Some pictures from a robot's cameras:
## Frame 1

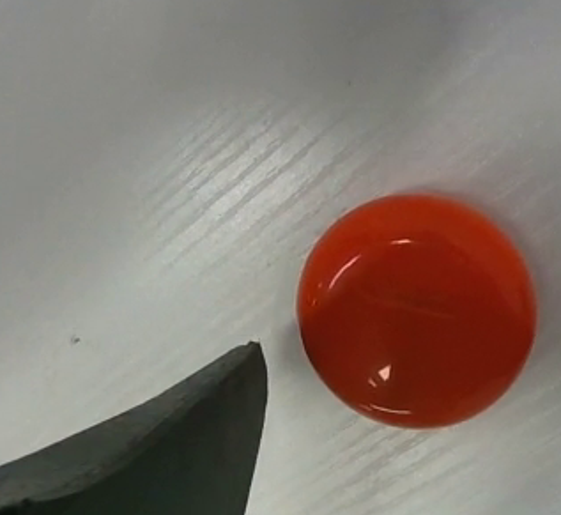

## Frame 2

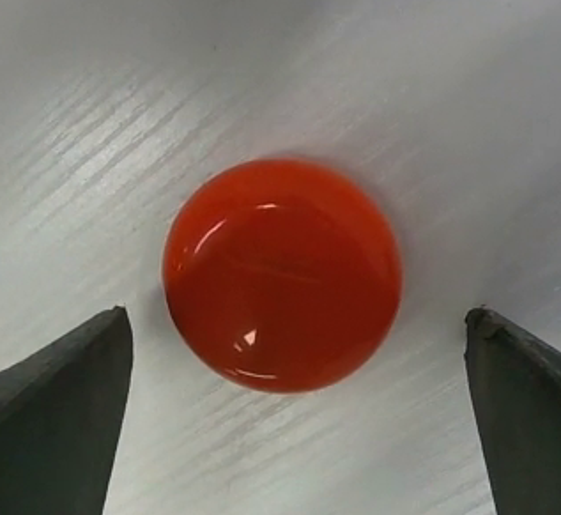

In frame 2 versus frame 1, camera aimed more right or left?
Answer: right
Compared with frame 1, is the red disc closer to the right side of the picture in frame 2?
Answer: no
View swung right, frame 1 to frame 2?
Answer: yes
